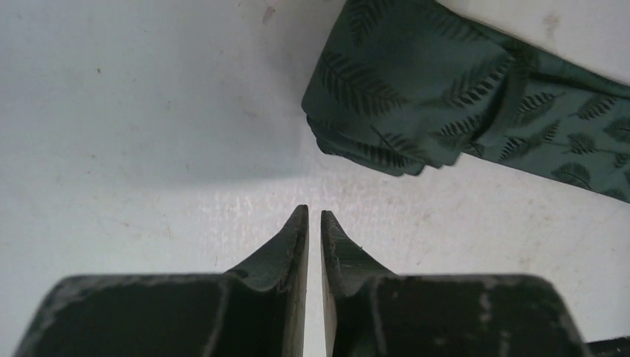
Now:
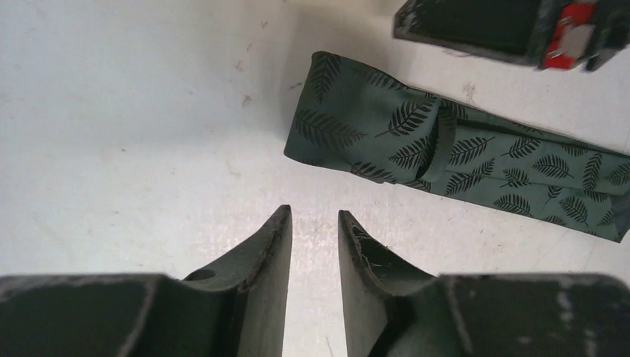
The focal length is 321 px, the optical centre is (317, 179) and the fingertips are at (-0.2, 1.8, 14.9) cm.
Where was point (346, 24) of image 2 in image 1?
out of view
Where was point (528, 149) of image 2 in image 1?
[601, 109]
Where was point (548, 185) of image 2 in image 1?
[616, 153]
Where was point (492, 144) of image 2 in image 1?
[560, 102]
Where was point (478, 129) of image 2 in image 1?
[547, 83]
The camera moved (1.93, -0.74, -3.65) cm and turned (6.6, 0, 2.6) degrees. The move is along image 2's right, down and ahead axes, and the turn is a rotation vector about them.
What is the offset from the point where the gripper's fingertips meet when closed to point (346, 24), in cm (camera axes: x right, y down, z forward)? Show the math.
Same point in image 1: out of view, so can't triangulate
Estimated depth ≈ 19.1 cm
Right of the camera = (x − centre x) × depth / focal length = (346 − 317) × 19.1 / 321 = 1.7 cm
Down from the camera = (y − centre y) × depth / focal length = (24 − 179) × 19.1 / 321 = -9.2 cm
From the fingertips = (right, down, depth) − fingertips = (1.7, -9.2, 19.1) − (-0.2, 1.8, 14.9) = (1.9, -11.0, 4.2) cm
Would closing now pinch that exact spot? no
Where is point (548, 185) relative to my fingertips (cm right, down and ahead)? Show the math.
Same point in image 1: (616, 153)
Lens distortion: small
Corrected for the turn = (616, 153) rotated by (-6.6, 0, -2.6) degrees = (614, 177)
Parallax in x = 614 − 548 = 66 px
Pixels from centre = 614 − 317 = 297 px
Depth = (focal length × move right − pixels from centre × move ahead) / parallax = (321 × 1.93 − 297 × (-3.65)) / 66 = (619.53 − (-1084.05)) / 66 = 1703.58 / 66 = 25.8 cm
Right of the camera ≈ 18.9 cm
Down from the camera ≈ 0.5 cm
From the fingertips = (right, down, depth) − fingertips = (18.9, 0.5, 25.8) − (-0.2, 1.8, 14.9) = (19.1, -1.3, 10.9) cm
Would closing now pinch that exact spot? no
